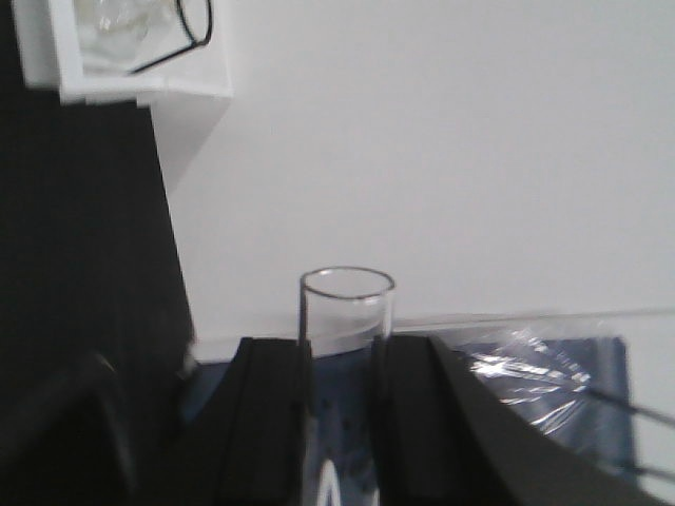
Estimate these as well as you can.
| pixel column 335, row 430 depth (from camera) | 0.106 m |
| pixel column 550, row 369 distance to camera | 0.644 m |
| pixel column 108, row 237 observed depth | 0.592 m |
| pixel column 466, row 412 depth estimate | 0.083 m |
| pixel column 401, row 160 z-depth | 0.638 m |
